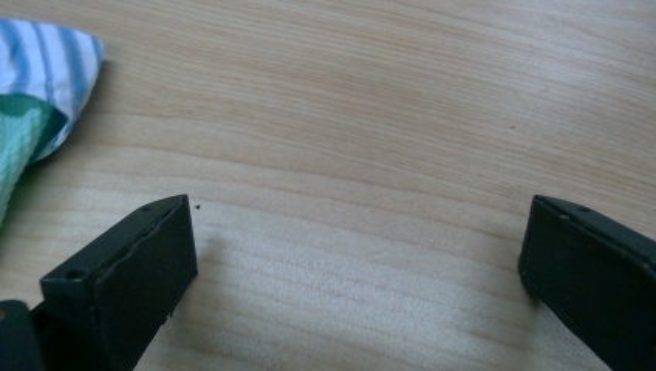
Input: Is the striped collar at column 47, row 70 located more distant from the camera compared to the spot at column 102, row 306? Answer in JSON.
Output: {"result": true}
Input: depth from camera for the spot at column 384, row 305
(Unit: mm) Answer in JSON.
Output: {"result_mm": 90}
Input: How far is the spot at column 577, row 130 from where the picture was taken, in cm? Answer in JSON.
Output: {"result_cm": 11.6}
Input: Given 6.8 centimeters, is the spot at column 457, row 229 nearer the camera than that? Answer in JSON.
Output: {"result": false}
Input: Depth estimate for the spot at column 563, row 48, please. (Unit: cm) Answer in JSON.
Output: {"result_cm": 13.4}
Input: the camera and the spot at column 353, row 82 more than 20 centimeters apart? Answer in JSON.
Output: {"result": false}
